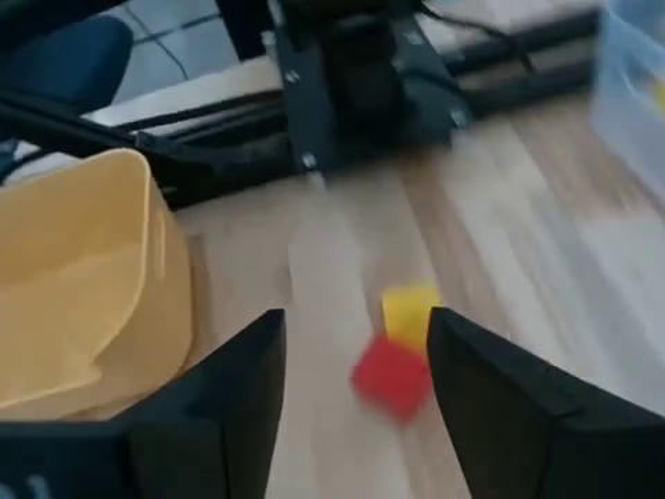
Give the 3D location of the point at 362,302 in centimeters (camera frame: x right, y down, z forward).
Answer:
(1.8, 3.2, 27.0)

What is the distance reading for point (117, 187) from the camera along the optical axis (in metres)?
0.300

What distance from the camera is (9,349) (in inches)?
12.20

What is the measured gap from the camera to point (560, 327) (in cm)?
23.4

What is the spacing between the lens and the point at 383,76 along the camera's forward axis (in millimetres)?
301

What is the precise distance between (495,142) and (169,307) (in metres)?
0.243

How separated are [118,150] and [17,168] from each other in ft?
0.673

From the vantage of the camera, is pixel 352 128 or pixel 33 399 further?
pixel 352 128

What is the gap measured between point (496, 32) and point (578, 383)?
0.365 metres

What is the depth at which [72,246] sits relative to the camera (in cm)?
33.1

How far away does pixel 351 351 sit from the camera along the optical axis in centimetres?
25.5

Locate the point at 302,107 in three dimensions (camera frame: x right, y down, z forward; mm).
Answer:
(-23, -109, 345)

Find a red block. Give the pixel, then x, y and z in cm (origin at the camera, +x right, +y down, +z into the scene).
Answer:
(391, 374), at (2.8, 6.0, 21.5)

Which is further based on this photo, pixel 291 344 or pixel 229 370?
pixel 291 344

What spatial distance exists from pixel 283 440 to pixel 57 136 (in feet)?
0.803

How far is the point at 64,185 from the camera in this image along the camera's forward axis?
292 millimetres

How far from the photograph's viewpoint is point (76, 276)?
337 millimetres

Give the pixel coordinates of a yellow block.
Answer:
(412, 311)

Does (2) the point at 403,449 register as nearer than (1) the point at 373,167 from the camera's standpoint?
Yes
